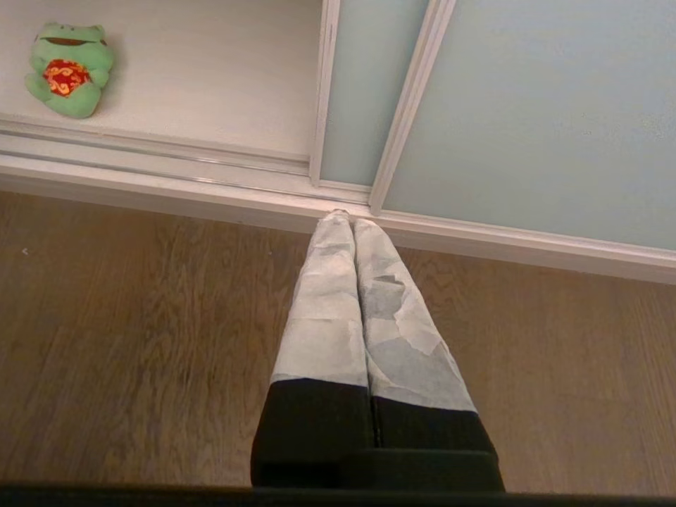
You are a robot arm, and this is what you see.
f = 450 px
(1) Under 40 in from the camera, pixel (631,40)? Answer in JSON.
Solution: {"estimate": true}
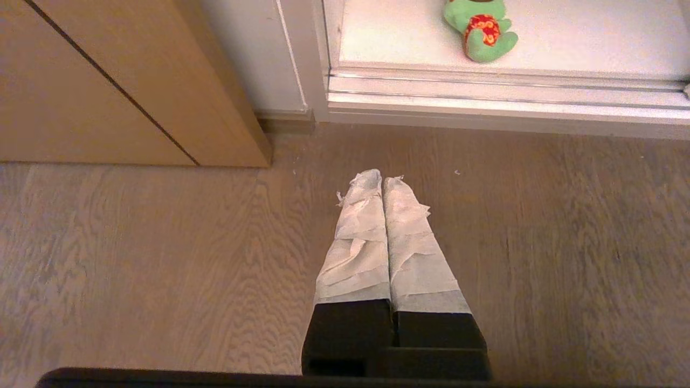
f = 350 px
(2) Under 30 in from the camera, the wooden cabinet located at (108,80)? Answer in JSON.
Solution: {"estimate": true}
